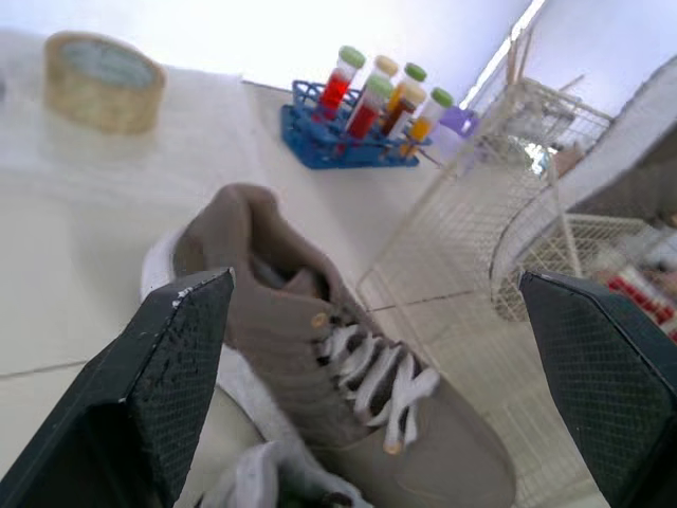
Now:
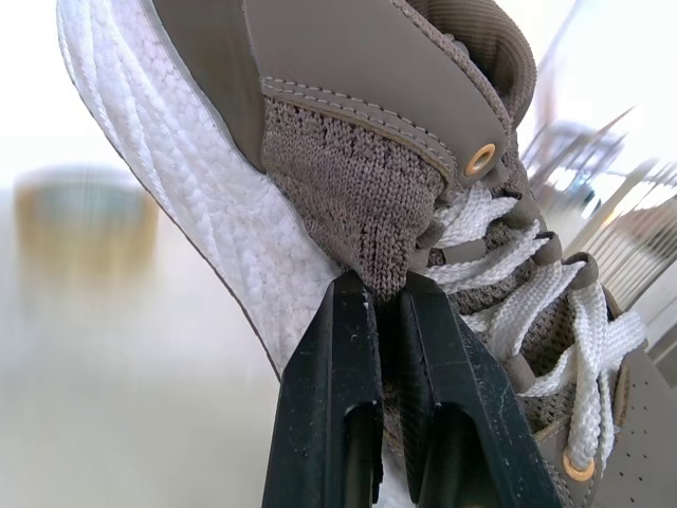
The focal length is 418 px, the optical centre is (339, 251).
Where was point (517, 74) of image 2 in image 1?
moved
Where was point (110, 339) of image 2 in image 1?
[109, 182]
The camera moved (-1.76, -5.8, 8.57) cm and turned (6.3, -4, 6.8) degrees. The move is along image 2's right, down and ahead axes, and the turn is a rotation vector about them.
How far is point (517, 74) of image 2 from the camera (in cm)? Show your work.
Match in image 1: it moved, so can't triangulate
Depth by eye ≈ 9.2 cm
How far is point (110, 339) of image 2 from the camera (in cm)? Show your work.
Match in image 1: (109, 182)
Lens distortion: small
Corrected for the turn = (109, 182) rotated by (-6.3, 4, -6.8) degrees = (144, 255)
Shift in y = 255 − 339 = -84 px
Pixels from centre = 255 − 251 = 4 px
Depth = (focal length × move down − pixels from centre × move ahead) ÷ shift = (418 × (-5.8) − 4 × 8.57) ÷ (-84) = (-2424.4 − 34.28) ÷ (-84) = -2458.68 ÷ (-84) = 29.3 cm
